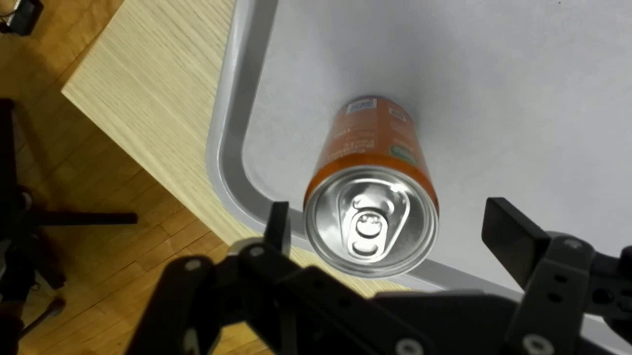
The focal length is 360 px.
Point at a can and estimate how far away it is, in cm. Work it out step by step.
Pixel: (369, 202)
Opposite edges: (304, 209), (427, 171)
Apparent span = √((427 − 304)² + (209 − 171)²) = 129 px
True span ≈ 5.2 cm
Depth = focal length × true span ÷ apparent span = 360 × 5.2 ÷ 129 = 14.5 cm
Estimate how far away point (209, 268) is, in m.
0.107
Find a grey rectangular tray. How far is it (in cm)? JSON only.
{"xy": [499, 68], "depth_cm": 20.9}
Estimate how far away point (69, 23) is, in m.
0.971
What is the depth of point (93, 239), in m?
1.306
